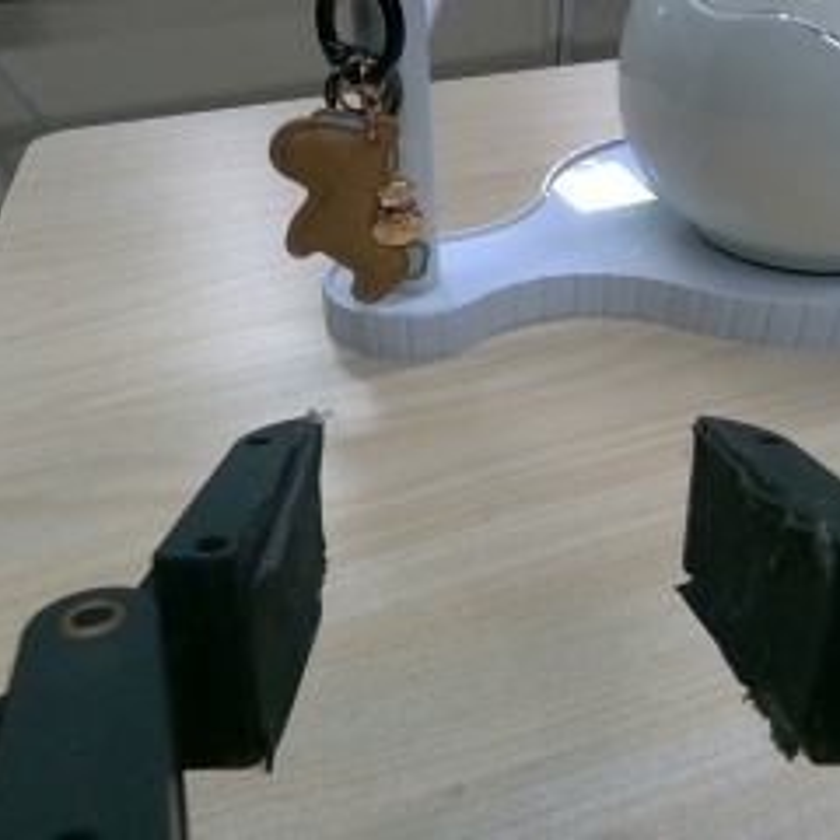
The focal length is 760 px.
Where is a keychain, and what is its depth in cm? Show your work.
Position in the image: (358, 218)
Edge pixels: (271, 160), (396, 146)
Apparent size = √((396 − 271)² + (160 − 146)²) = 126 px
Physical size ≈ 3.4 cm
Distance from the camera = focal length × physical size ÷ apparent size = 760 × 3.4 ÷ 126 = 20.5 cm
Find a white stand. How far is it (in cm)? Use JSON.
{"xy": [600, 253], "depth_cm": 25.9}
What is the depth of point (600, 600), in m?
0.160
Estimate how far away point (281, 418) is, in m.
0.214
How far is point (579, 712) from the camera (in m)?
0.139
